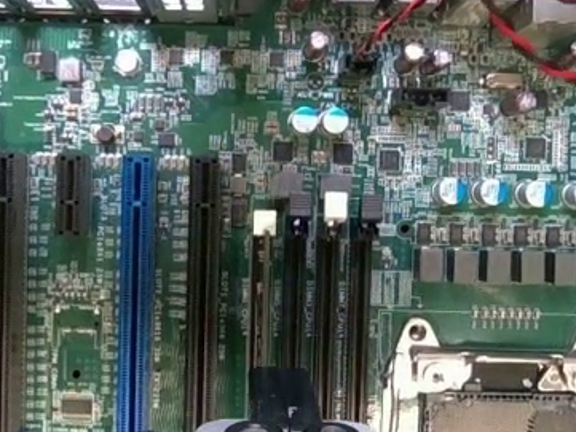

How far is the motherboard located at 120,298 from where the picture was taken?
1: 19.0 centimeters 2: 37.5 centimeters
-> 1
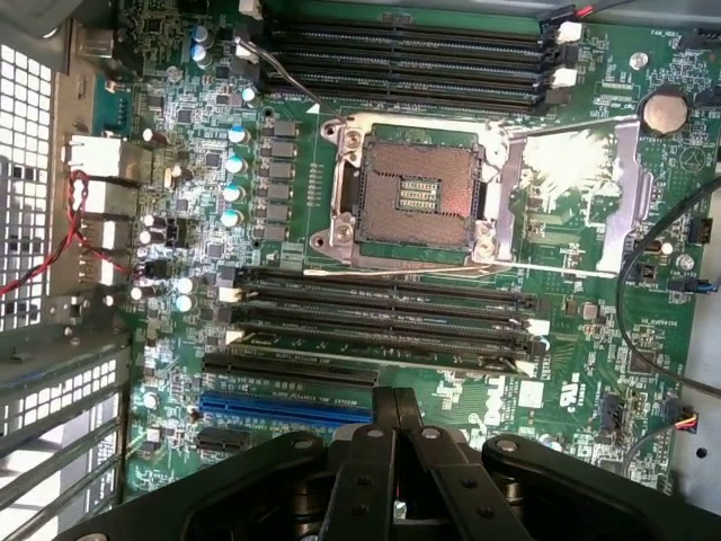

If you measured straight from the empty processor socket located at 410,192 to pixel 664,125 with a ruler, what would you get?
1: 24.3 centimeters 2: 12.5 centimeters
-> 2
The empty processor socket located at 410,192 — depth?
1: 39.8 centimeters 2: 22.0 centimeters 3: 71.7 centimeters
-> 2
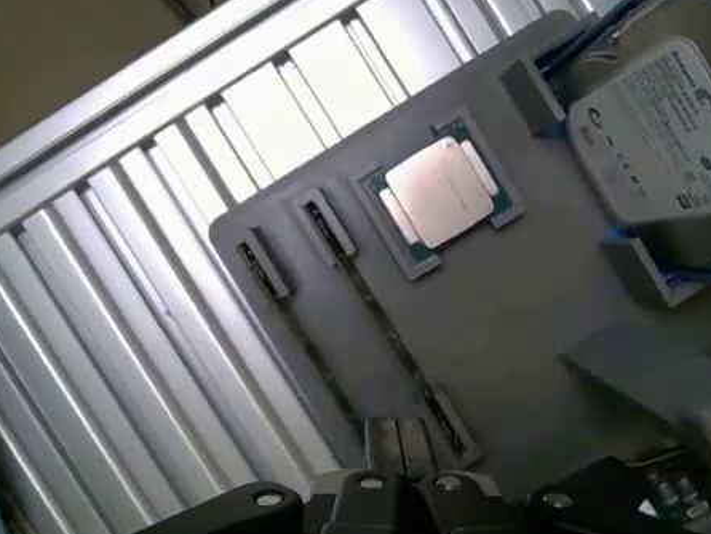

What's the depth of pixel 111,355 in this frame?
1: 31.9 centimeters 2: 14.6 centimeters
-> 1
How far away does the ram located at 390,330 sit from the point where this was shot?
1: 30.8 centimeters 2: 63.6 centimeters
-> 1
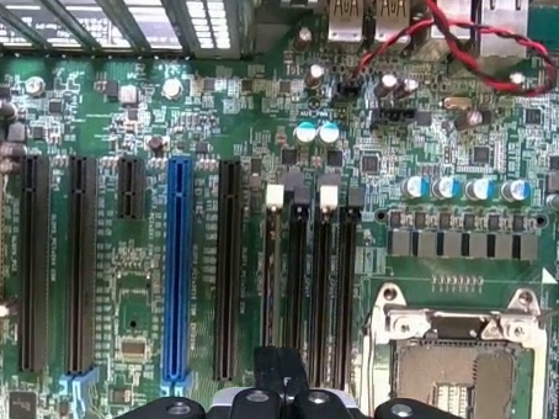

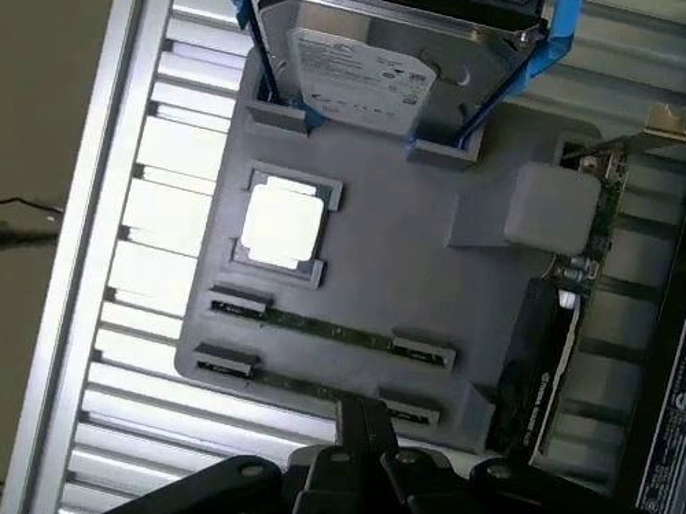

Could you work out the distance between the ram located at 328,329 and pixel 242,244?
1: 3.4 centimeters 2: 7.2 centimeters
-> 2
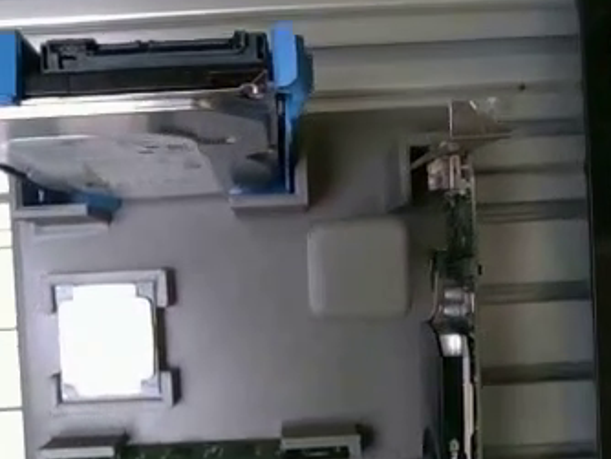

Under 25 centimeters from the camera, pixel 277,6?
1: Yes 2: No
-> 2
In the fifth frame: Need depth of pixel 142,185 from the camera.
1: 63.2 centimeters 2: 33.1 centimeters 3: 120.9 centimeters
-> 2
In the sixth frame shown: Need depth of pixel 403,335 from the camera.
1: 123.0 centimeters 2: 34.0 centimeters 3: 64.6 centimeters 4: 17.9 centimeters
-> 2
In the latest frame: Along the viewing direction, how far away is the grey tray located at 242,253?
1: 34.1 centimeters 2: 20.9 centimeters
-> 1
